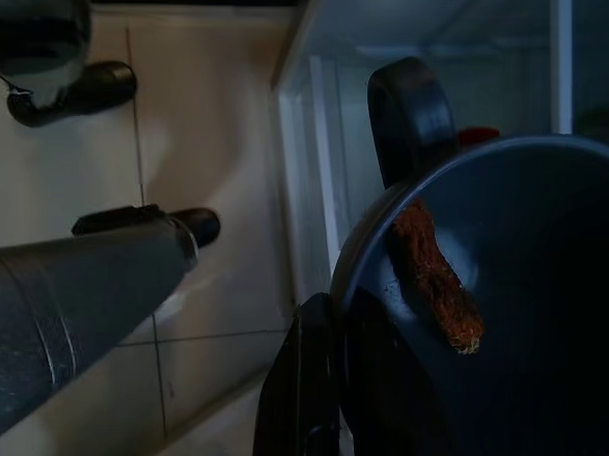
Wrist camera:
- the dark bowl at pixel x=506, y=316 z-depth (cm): 13.8
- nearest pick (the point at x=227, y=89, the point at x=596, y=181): point at x=596, y=181
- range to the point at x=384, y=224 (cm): 9.5
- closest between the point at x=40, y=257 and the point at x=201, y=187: point at x=40, y=257
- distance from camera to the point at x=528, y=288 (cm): 13.7
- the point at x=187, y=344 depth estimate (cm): 67.2
